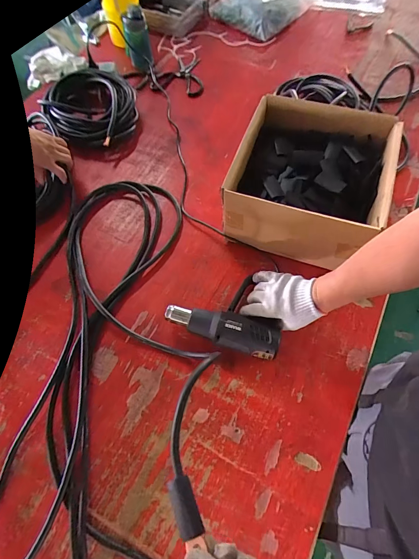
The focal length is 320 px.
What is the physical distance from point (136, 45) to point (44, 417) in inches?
39.63

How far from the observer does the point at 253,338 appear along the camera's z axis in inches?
24.20

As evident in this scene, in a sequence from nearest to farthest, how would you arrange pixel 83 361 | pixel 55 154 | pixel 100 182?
pixel 83 361
pixel 55 154
pixel 100 182

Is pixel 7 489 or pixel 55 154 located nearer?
pixel 7 489

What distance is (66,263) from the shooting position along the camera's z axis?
757 mm

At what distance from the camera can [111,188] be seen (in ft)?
2.68

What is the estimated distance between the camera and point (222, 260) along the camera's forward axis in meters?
0.77

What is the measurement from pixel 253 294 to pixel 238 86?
2.387ft

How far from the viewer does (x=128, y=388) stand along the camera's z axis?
2.096ft

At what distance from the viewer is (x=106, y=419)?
0.61 meters

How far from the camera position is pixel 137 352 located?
2.184 feet

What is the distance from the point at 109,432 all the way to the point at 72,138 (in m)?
0.75

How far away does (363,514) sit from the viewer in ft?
1.48

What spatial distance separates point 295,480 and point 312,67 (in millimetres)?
1190

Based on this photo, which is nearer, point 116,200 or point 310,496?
point 310,496

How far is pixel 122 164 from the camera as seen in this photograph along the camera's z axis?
0.89 metres

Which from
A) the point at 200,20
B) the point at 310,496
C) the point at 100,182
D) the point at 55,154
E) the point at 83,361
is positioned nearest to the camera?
the point at 310,496

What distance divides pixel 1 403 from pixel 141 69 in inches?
38.66

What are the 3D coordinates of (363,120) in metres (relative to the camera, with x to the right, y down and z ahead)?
(0.350, -0.361, 0.728)

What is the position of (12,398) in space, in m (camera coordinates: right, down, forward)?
(-0.390, 0.236, 0.633)

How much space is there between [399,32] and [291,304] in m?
1.17

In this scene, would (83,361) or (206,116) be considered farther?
(206,116)

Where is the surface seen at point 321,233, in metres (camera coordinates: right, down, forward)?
(0.221, -0.090, 0.631)
